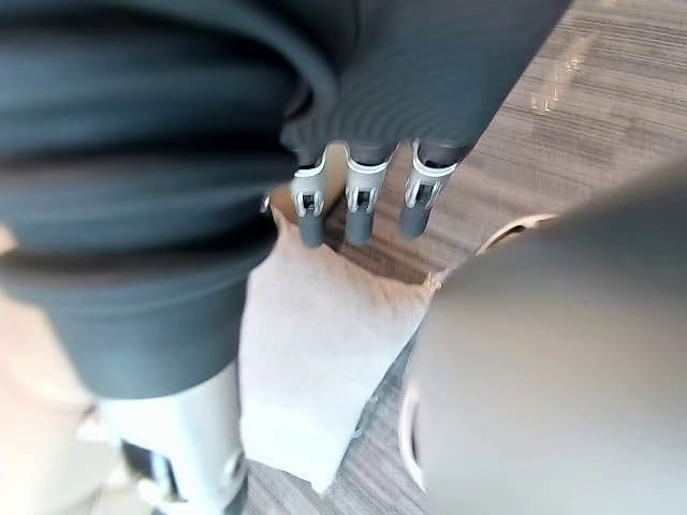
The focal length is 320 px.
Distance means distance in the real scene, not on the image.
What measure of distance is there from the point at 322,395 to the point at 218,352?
0.448 meters

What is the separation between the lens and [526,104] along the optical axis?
1.941 ft

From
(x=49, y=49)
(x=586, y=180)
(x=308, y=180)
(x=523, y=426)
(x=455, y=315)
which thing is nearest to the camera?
(x=49, y=49)

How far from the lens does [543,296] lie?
70 mm

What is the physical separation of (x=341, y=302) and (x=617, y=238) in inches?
15.20

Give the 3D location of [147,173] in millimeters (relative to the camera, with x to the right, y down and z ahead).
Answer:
(-25, -13, 43)

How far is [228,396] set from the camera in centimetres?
7.2

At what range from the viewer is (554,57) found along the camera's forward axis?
58.9 cm

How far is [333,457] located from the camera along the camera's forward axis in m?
0.543

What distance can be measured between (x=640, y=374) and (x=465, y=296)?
3.6cm

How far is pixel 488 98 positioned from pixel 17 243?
0.095 meters

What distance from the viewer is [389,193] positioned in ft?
2.160

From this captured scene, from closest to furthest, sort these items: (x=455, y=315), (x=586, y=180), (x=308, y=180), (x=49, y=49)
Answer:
(x=49, y=49), (x=455, y=315), (x=308, y=180), (x=586, y=180)

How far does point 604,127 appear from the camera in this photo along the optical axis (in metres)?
0.537

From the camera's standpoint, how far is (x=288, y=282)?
1.367 ft

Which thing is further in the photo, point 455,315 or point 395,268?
point 395,268

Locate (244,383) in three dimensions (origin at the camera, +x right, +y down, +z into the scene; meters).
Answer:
(-0.117, 0.145, 0.419)

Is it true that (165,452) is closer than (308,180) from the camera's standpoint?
Yes

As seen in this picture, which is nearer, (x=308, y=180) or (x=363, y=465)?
(x=308, y=180)

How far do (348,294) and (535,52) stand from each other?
0.405 metres

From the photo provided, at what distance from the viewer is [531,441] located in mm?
58

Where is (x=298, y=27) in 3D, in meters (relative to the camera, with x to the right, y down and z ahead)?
(-0.004, -0.030, 0.040)

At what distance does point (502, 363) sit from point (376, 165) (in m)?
0.103
